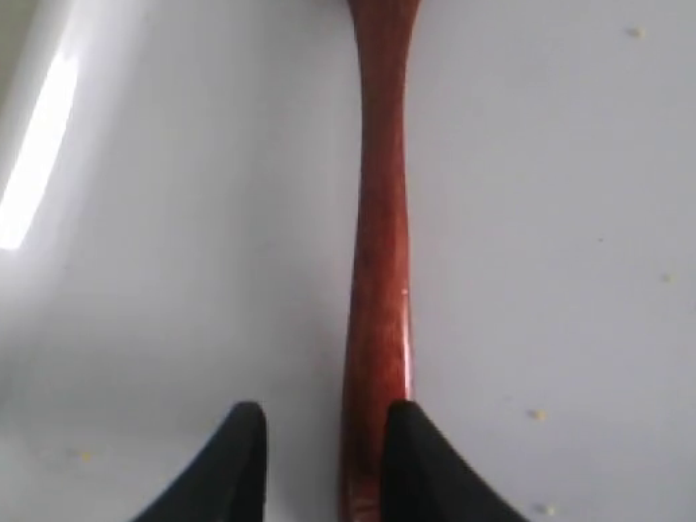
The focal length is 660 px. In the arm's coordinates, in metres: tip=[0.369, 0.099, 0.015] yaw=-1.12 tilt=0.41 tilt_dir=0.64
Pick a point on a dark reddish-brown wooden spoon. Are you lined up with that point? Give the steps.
Dark reddish-brown wooden spoon: pixel (384, 4)
Spot straight below the gripper: (333, 426)
Offset right in the picture ≈ 0.010 m
Offset up in the picture ≈ 0.093 m
Picture right, in the arm's axes = (cos(yaw), sin(yaw)) = (cos(-1.12), sin(-1.12)) = (0.436, -0.900)
Picture up, in the arm's axes = (-sin(yaw), cos(yaw)) = (0.900, 0.436)
Move = offset right × picture right + offset up × picture up = 0.010 × (0.436, -0.900) + 0.093 × (0.900, 0.436) = (0.088, 0.032) m
Goal = tip + move = (0.369, 0.099) + (0.088, 0.032) = (0.457, 0.131) m
Distance to move = √(0.088² + 0.032²) = 0.094 m
Lined up (within 0.02 m)? 0.094 ≥ 0.02, so no
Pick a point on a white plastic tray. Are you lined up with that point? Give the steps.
White plastic tray: pixel (148, 271)
Spot straight below the gripper: (333, 426)
Offset right in the picture ≈ -0.042 m
Offset up in the picture ≈ 0.033 m
Picture right, in the arm's axes = (cos(yaw), sin(yaw)) = (cos(-1.12), sin(-1.12)) = (0.436, -0.900)
Picture up, in the arm's axes = (-sin(yaw), cos(yaw)) = (0.900, 0.436)
Move = offset right × picture right + offset up × picture up = -0.042 × (0.436, -0.900) + 0.033 × (0.900, 0.436) = (0.011, 0.052) m
Goal = tip + move = (0.369, 0.099) + (0.011, 0.052) = (0.380, 0.151) m
Distance to move = √(0.011² + 0.052²) = 0.053 m
Lined up (within 0.02 m)? 0.053 ≥ 0.02, so no
